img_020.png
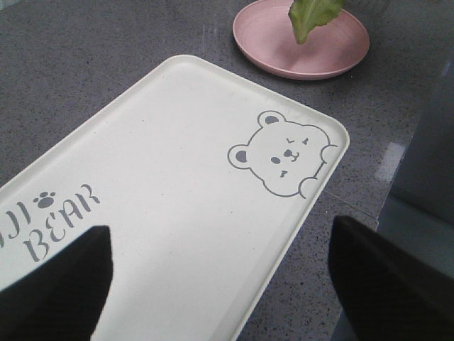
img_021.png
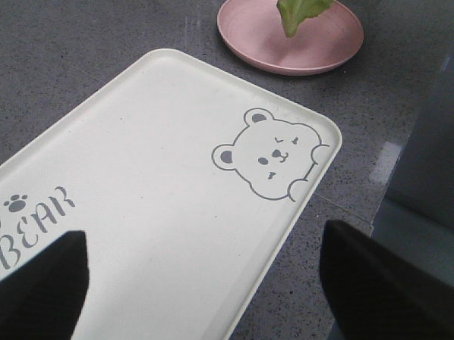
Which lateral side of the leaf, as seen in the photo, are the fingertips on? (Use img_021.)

Left

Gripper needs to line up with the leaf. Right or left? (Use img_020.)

Right

